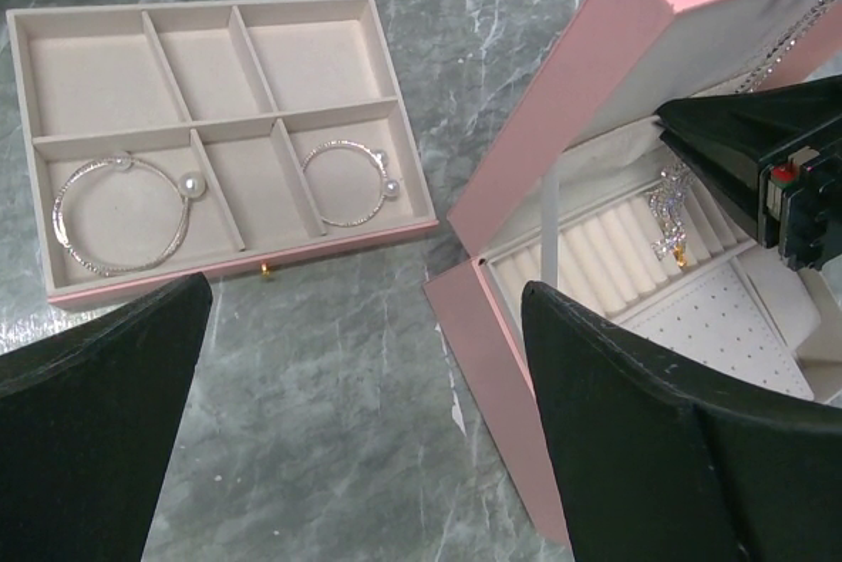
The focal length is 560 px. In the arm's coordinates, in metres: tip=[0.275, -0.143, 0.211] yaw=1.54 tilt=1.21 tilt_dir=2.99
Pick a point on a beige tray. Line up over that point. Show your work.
Beige tray: at (245, 262)
Going straight down, the gripper lands at: (268, 350)
Error right in the picture ~ -0.019 m
Error up in the picture ~ 0.046 m
Picture right, in the arm's axes = (cos(yaw), sin(yaw)) = (cos(1.54), sin(1.54)) = (0.031, 1.000)
Picture up, in the arm's axes = (-sin(yaw), cos(yaw)) = (-1.000, 0.031)
Move = error right * picture right + error up * picture up = -0.019 * (0.031, 1.000) + 0.046 * (-1.000, 0.031) = (-0.047, -0.018) m
Target = tip + move = (0.275, -0.143) + (-0.047, -0.018) = (0.228, -0.161) m
Length of the move = sqrt((-0.047)**2 + (-0.018)**2) = 0.050 m
Lined up before moving (within 0.02 m)? 0.050 >= 0.02, so no
